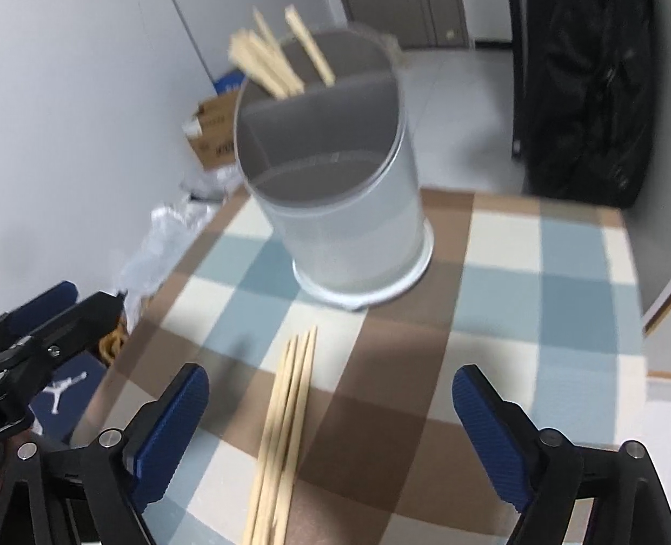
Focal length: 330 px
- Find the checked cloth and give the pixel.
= [503, 273]
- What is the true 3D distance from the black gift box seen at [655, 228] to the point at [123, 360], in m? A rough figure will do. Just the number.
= black gift box not visible
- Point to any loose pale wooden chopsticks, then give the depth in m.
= [281, 451], 0.19 m
